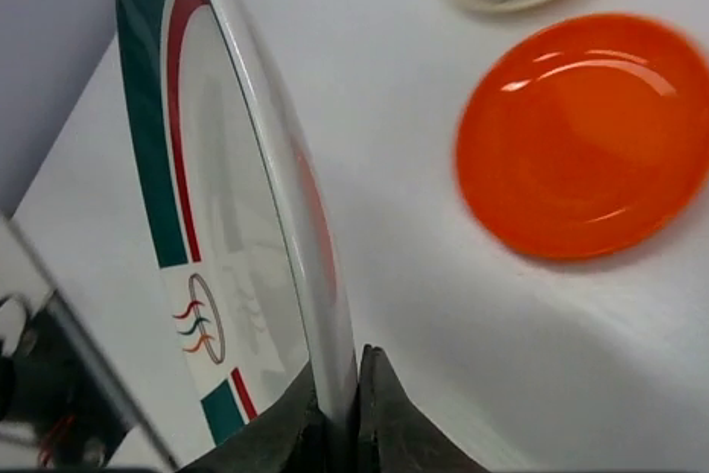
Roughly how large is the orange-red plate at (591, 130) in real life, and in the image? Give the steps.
True span ≈ 14.5 cm
Edges: (493, 232), (685, 39)
Span in the image = √((685 − 493)² + (232 − 39)²) = 272 px
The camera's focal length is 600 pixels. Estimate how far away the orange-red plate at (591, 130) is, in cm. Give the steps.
Depth = focal length × true span / span in the image = 600 × 14.5 / 272 = 32.0 cm
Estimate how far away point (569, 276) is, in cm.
34.1
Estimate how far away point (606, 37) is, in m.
0.349
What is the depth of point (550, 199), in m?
0.352
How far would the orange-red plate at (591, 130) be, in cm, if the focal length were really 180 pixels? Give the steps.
Depth = focal length × true span / span in the image = 180 × 14.5 / 272 = 9.6 cm
